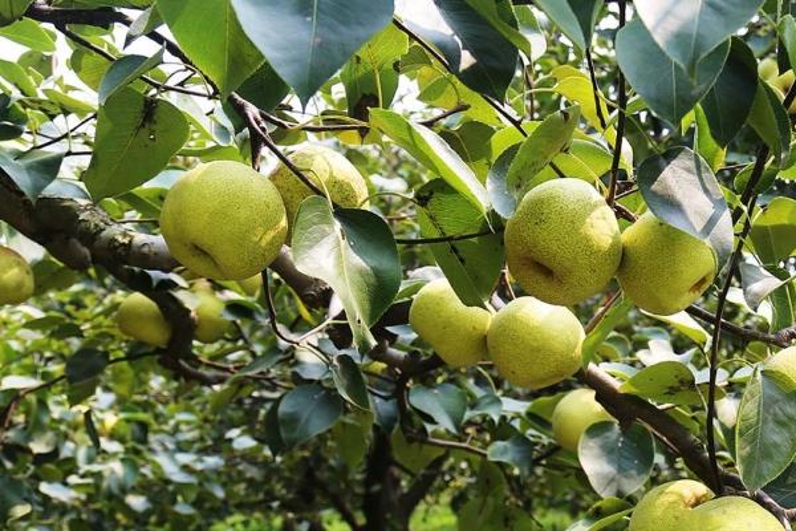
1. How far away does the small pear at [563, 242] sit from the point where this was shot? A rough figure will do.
approximately 0.90 m
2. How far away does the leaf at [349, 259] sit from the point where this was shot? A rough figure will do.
approximately 0.86 m
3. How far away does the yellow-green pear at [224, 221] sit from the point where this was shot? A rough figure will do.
approximately 0.89 m
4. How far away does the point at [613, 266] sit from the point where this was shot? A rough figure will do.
approximately 0.93 m
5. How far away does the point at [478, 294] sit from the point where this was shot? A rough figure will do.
approximately 0.98 m
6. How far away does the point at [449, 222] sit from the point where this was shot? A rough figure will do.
approximately 0.98 m
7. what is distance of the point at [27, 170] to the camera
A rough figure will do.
approximately 1.09 m
